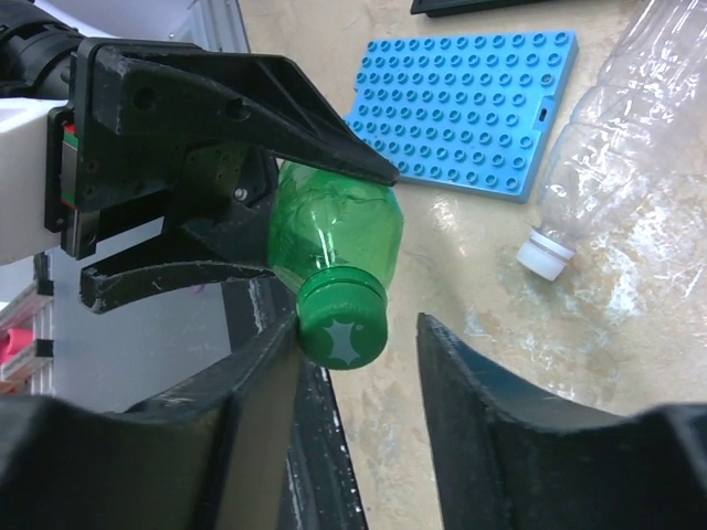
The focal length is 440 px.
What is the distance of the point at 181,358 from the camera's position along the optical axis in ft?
1.647

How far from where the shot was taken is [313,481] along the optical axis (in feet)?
1.232

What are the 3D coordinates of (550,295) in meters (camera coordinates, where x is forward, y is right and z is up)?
(0.301, 0.131, -0.016)

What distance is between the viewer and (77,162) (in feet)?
0.465

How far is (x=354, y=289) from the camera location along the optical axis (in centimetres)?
14.1

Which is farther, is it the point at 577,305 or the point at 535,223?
the point at 535,223

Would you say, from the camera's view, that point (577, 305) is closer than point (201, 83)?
No

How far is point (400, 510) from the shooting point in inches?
13.08

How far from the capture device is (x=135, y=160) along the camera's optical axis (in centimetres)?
16.3

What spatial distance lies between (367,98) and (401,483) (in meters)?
0.332

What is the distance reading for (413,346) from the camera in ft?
1.156

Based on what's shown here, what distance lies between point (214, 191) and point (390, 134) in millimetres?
203

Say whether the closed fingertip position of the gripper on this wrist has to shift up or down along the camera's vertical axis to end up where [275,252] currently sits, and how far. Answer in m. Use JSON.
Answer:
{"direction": "up", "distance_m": 0.026}

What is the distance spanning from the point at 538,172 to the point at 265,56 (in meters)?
0.218

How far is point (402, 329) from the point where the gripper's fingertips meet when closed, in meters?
0.216

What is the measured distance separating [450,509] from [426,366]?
38mm

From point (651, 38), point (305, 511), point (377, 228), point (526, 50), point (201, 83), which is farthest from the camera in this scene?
point (305, 511)

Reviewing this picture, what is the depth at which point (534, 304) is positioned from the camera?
0.307 meters

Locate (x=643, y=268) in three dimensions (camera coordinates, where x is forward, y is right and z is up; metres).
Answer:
(0.273, 0.179, 0.002)

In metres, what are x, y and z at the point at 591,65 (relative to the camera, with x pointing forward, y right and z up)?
(0.314, 0.168, 0.151)

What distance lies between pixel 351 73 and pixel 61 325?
604 mm

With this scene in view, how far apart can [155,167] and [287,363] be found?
0.106 meters

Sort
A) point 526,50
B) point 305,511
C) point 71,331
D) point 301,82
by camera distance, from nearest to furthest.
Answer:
point 301,82 < point 526,50 < point 305,511 < point 71,331

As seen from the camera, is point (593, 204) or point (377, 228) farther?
point (593, 204)

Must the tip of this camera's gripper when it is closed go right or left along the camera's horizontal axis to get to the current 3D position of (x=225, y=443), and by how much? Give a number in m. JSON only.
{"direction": "left", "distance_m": 0.020}

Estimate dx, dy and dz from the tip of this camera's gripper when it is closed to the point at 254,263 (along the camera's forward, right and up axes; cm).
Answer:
(5.9, -5.0, 2.2)

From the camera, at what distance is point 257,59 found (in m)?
0.185
